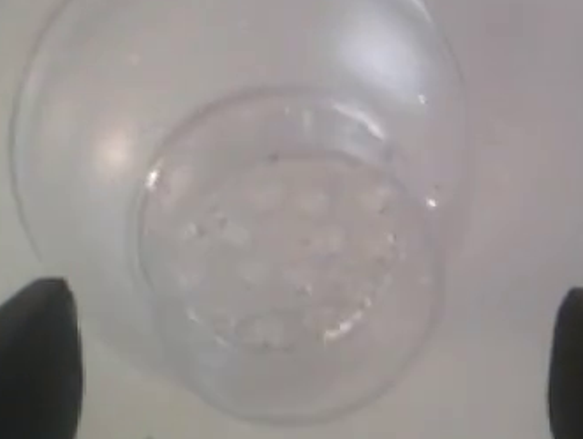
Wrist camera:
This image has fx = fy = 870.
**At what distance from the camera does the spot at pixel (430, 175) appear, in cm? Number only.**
18.6

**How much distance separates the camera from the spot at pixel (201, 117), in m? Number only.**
0.174

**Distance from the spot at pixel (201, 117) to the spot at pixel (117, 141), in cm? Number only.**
1.7

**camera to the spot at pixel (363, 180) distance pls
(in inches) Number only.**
7.2

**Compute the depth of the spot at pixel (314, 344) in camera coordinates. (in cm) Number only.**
19.5

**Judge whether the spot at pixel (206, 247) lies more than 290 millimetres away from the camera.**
No.

